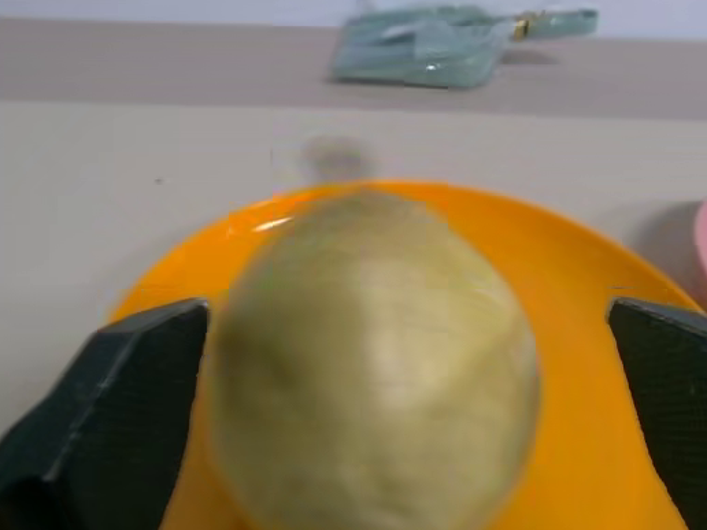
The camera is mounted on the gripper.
Q: Which one is closer to the lens, the pale yellow pear @ [374, 377] or point [566, 238], in this image? Format: JSON
A: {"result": "pale yellow pear @ [374, 377]"}
Q: I want to know how far point [417, 241] is from the camera. Answer in inches. Format: JSON
A: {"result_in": 4.1}
Q: Give me the depth of point [335, 380]. Answer in inches. Format: JSON
A: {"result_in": 3.7}
Q: Range to point [499, 67]? Answer in inches. Format: JSON
A: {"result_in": 17.3}
Q: Calculate the distance from point [499, 67] to the pale yellow pear @ [374, 377]. Answer in inches. Format: JSON
A: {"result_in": 16.1}
